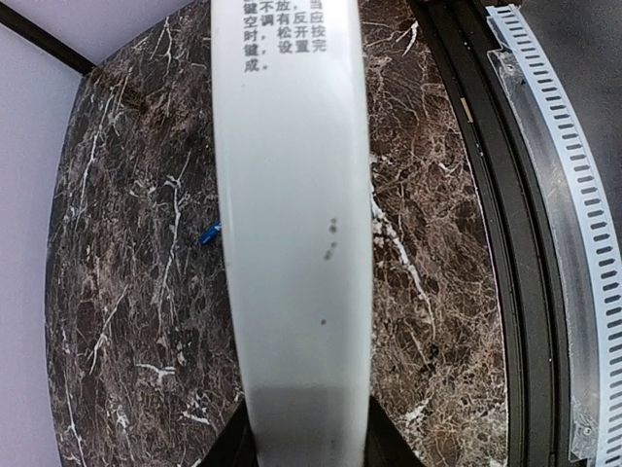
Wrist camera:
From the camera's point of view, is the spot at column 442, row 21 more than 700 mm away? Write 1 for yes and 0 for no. 0
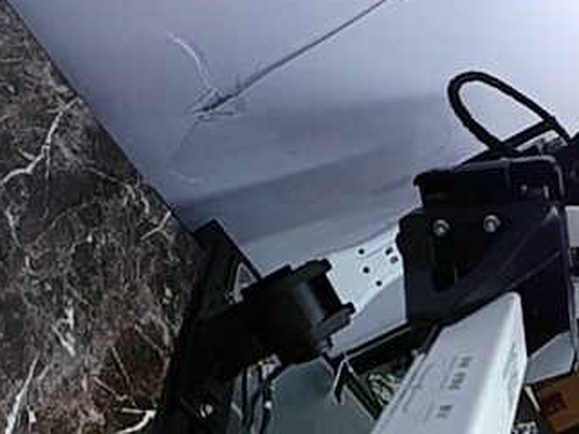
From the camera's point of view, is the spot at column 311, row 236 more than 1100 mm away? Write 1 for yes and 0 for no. 0
